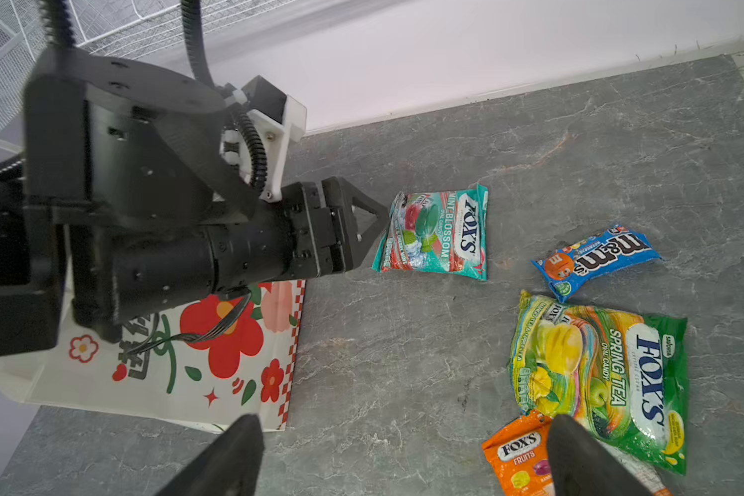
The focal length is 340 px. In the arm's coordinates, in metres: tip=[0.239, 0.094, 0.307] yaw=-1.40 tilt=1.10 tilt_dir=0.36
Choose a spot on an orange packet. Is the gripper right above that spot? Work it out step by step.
Orange packet: pixel (521, 476)
Going straight down, the gripper lands at: (500, 468)
Offset right in the image ≈ 0.018 m
Offset up in the image ≈ -0.005 m
Image right, in the arm's axes = (cos(yaw), sin(yaw)) = (cos(-1.40), sin(-1.40)) = (0.170, -0.985)
Image up, in the arm's axes = (-sin(yaw), cos(yaw)) = (0.985, 0.170)
Move = offset right × image right + offset up × image up = 0.018 × (0.170, -0.985) + (-0.005) × (0.985, 0.170) = (-0.002, -0.019) m
Goal = tip + move = (0.239, 0.094) + (-0.002, -0.019) = (0.237, 0.075) m
Length of the move = √((-0.002)² + (-0.019)²) = 0.019 m
Lined up (within 0.02 m)? 0.019 < 0.02, so yes
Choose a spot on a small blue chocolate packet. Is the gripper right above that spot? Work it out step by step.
Small blue chocolate packet: pixel (594, 256)
Going straight down, the gripper lands at: (500, 468)
Offset right in the image ≈ 0.132 m
Offset up in the image ≈ 0.182 m
Image right, in the arm's axes = (cos(yaw), sin(yaw)) = (cos(-1.40), sin(-1.40)) = (0.170, -0.985)
Image up, in the arm's axes = (-sin(yaw), cos(yaw)) = (0.985, 0.170)
Move = offset right × image right + offset up × image up = 0.132 × (0.170, -0.985) + 0.182 × (0.985, 0.170) = (0.202, -0.099) m
Goal = tip + move = (0.239, 0.094) + (0.202, -0.099) = (0.441, -0.005) m
Length of the move = √(0.202² + (-0.099)²) = 0.225 m
Lined up (within 0.02 m)? 0.225 ≥ 0.02, so no
